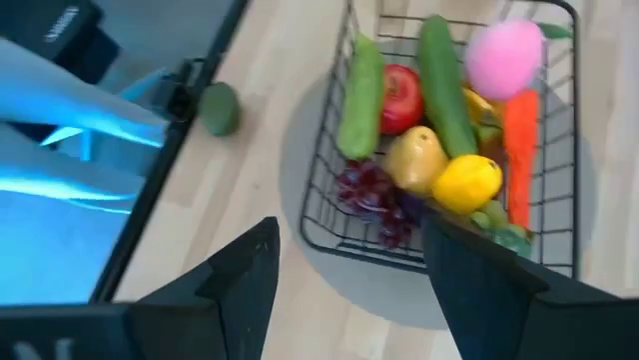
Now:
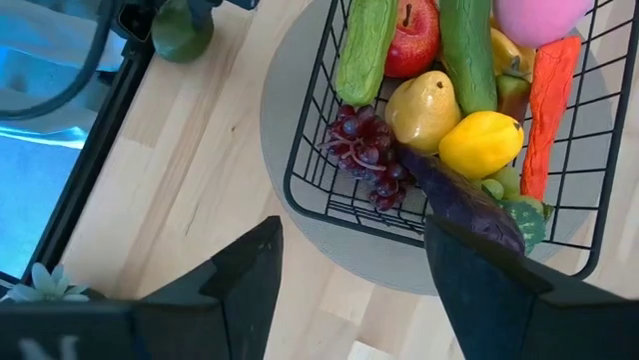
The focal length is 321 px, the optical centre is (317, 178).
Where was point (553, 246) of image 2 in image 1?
hidden
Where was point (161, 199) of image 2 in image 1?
[195, 252]
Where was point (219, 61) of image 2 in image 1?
[243, 132]
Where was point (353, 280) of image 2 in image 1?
[370, 318]
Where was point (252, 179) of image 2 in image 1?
hidden
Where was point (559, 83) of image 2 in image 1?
[525, 127]
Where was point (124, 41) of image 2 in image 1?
[167, 122]
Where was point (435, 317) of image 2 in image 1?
[452, 352]
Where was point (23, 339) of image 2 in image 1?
on the gripper
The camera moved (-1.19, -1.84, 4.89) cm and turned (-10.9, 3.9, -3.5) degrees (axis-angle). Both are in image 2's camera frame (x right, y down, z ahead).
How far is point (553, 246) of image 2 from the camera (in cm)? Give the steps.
In image 1: hidden, so can't triangulate
Depth by eye ≈ 33.2 cm
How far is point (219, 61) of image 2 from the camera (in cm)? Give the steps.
In image 1: (243, 132)
Lens distortion: small
Corrected for the turn = (243, 132) rotated by (10.9, -3.9, 3.5) degrees = (220, 60)
Shift in x = 220 - 219 = 1 px, too small to triangulate
Depth by eye ≈ 37.7 cm
